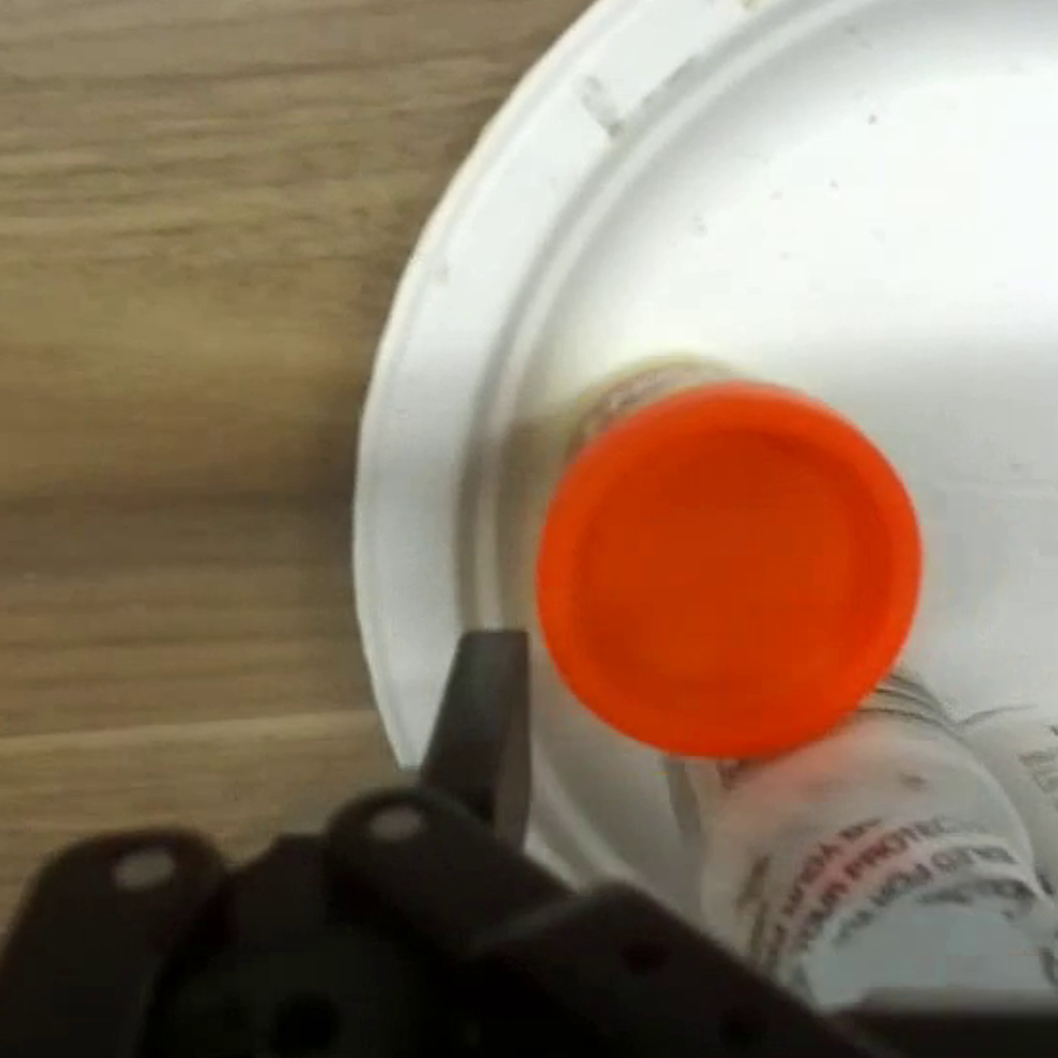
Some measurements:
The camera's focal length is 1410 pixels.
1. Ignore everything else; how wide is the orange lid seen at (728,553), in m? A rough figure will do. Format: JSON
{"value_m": 0.05}
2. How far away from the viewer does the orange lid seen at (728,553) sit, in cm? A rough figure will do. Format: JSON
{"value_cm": 18}
